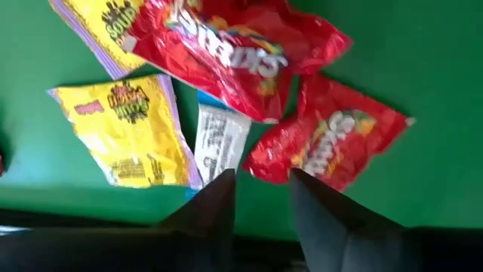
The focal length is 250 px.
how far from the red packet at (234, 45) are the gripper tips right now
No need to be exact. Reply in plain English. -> About 6 cm.
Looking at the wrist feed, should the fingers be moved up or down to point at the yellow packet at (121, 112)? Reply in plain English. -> It has to go up to point at the yellow packet at (121, 112).
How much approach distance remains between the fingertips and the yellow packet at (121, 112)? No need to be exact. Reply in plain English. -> Something like 5 cm.
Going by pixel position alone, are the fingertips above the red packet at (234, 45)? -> No.
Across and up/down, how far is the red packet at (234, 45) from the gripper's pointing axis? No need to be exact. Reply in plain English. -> The in-plane displacement from the gripper axis to the red packet at (234, 45) amounts to 1 cm left and 6 cm up.
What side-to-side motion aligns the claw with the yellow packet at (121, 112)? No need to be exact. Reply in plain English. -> For the yellow packet at (121, 112): 8 cm left.
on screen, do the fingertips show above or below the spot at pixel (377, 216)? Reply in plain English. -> The fingertips appear above the spot at pixel (377, 216) in the image.
